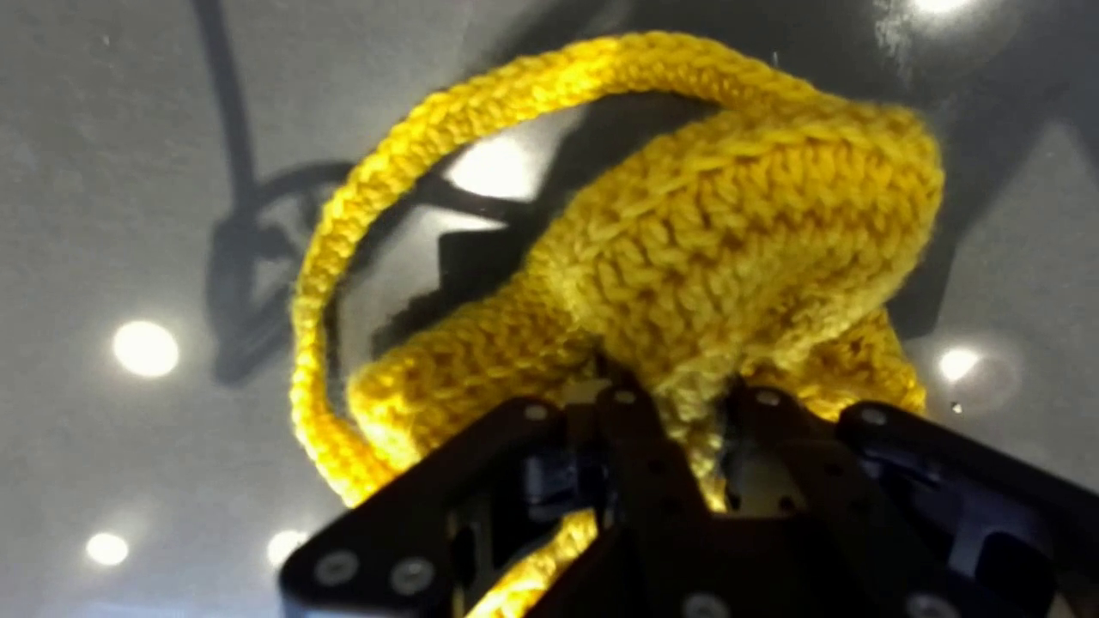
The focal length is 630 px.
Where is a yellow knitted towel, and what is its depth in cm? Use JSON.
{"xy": [715, 269], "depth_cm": 13.0}
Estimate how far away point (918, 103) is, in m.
0.16
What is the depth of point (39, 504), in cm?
20.5
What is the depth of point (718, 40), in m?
0.16
